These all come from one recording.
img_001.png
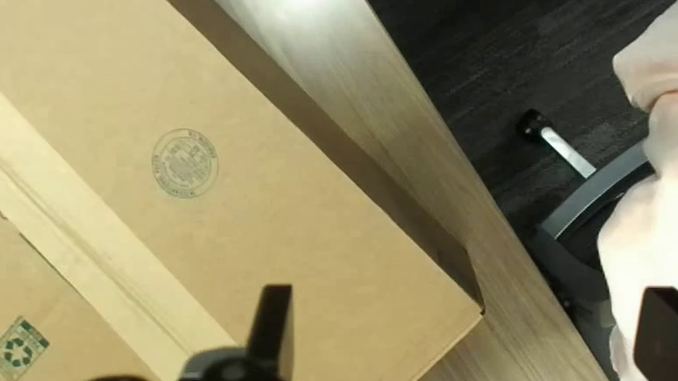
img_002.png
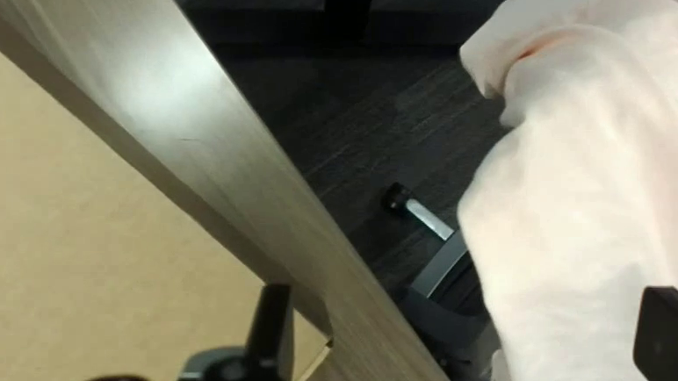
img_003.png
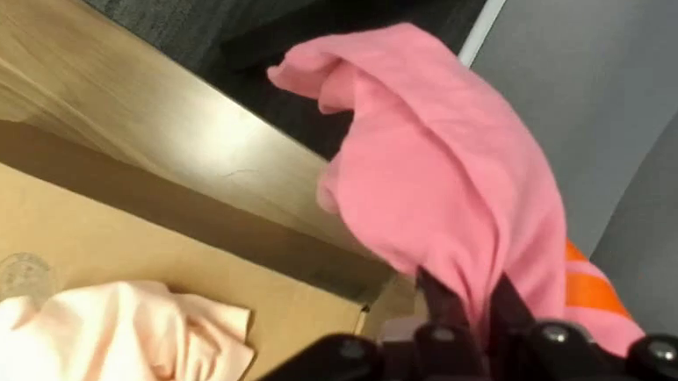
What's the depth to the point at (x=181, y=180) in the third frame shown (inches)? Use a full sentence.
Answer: Relative to the camera, the point at (x=181, y=180) in the third frame shown sits at a depth of 28.1 inches.
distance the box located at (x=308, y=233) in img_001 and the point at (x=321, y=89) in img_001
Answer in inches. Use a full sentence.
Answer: The box located at (x=308, y=233) in img_001 and the point at (x=321, y=89) in img_001 sit about 11.6 inches from each other.
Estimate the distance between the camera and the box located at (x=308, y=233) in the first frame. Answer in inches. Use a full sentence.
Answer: The scene depth at the box located at (x=308, y=233) in the first frame is 18.2 inches.
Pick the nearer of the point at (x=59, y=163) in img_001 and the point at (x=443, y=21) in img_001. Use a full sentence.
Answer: Of the point at (x=59, y=163) in img_001 and the point at (x=443, y=21) in img_001, the camera is closer to the point at (x=59, y=163) in img_001.
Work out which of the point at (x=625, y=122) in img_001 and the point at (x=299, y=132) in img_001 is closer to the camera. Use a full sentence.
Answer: When the point at (x=625, y=122) in img_001 and the point at (x=299, y=132) in img_001 are compared by distance to the camera, the closer is the point at (x=299, y=132) in img_001.
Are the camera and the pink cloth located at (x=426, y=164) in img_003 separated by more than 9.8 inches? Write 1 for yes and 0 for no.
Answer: 0
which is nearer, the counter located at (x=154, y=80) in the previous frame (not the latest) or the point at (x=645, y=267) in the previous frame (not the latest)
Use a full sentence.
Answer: Between the point at (x=645, y=267) in the previous frame (not the latest) and the counter located at (x=154, y=80) in the previous frame (not the latest), the nearer to the camera turns out to be the point at (x=645, y=267) in the previous frame (not the latest).
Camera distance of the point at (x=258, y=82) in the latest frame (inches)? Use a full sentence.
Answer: The distance between the lens and the point at (x=258, y=82) in the latest frame is 57.4 inches.
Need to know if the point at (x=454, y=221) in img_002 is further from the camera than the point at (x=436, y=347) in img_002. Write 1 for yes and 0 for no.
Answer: 1
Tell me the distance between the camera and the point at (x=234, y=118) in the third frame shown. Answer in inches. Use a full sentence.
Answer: The z-distance from the camera to the point at (x=234, y=118) in the third frame shown is 27.7 inches.
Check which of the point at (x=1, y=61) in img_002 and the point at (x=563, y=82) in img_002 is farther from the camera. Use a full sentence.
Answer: Depth comparison of the point at (x=1, y=61) in img_002 and the point at (x=563, y=82) in img_002: the farther is the point at (x=1, y=61) in img_002.
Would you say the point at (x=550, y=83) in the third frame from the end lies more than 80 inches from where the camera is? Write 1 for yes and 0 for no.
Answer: 0
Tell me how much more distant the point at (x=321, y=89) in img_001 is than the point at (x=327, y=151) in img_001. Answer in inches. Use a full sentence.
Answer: The depth gap between the point at (x=327, y=151) in img_001 and the farther point at (x=321, y=89) in img_001 is 9.6 inches.
